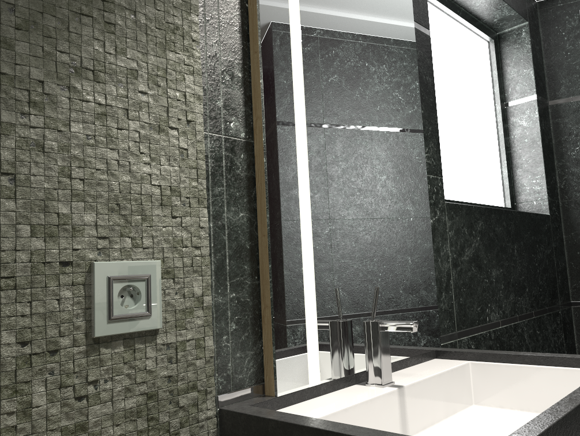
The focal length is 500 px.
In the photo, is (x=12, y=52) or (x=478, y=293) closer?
(x=12, y=52)

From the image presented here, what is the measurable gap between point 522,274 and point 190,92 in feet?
5.60

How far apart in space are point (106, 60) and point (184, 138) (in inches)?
7.8

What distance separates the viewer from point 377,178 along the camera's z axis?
57.0 inches

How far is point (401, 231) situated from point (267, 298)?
533mm

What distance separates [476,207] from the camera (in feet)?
6.34

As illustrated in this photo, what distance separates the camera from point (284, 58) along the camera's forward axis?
49.3 inches

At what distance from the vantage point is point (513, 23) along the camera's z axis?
2.62 meters

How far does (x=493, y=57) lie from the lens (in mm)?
2690

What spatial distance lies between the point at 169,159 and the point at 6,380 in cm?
47

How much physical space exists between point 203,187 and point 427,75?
3.52 feet

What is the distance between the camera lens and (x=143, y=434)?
0.96 metres

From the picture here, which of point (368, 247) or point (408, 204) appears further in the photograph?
point (408, 204)

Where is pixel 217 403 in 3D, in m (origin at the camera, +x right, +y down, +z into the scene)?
(-0.15, 0.38, 1.07)

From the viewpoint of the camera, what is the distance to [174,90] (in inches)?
42.9

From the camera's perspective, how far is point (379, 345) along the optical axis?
48.4 inches

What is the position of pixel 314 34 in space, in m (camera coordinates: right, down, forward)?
(0.07, -0.49, 1.34)

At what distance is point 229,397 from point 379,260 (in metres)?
0.56

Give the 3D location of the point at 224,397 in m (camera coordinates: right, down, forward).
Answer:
(-0.13, 0.37, 1.08)

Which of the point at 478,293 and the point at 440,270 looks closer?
the point at 440,270

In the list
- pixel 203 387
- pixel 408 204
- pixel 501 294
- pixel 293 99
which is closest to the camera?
pixel 203 387

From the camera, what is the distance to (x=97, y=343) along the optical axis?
3.06 ft

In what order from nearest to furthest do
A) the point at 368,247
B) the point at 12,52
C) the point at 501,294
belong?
the point at 12,52 → the point at 368,247 → the point at 501,294
